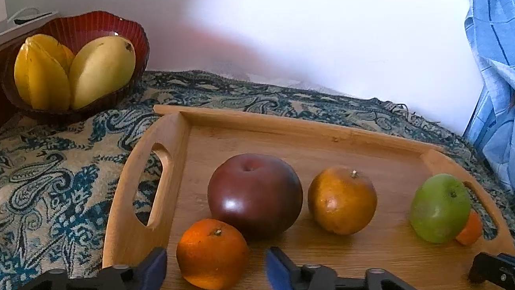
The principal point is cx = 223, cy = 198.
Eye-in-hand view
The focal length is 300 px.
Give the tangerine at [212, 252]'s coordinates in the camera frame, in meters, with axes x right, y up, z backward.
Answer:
[-0.003, -0.038, -0.156]
